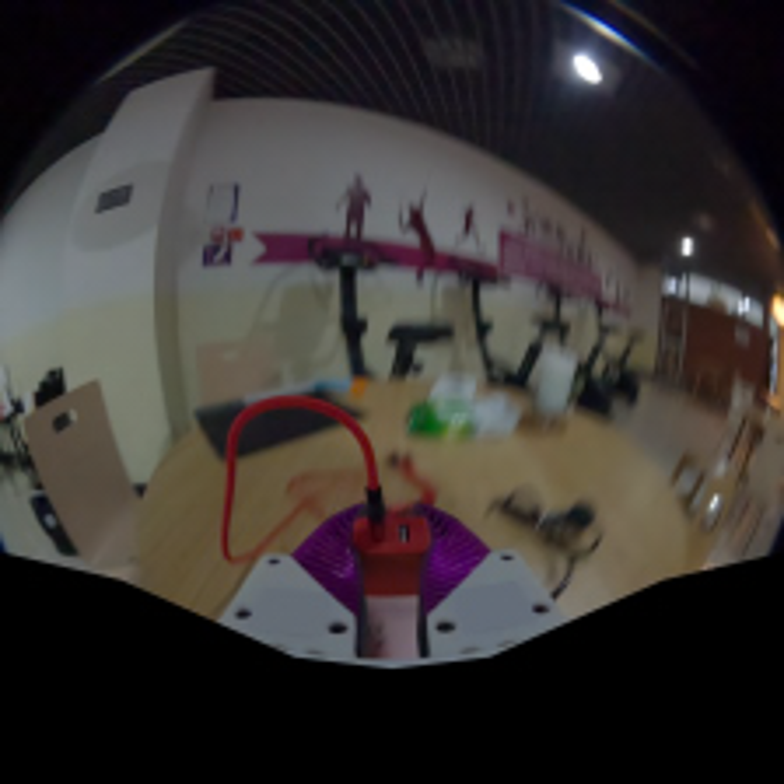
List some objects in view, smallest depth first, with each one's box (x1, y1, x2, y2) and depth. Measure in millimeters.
1. black laptop: [196, 392, 360, 458], 538 mm
2. green plastic package: [406, 399, 476, 441], 551 mm
3. white bottle: [536, 346, 578, 416], 555 mm

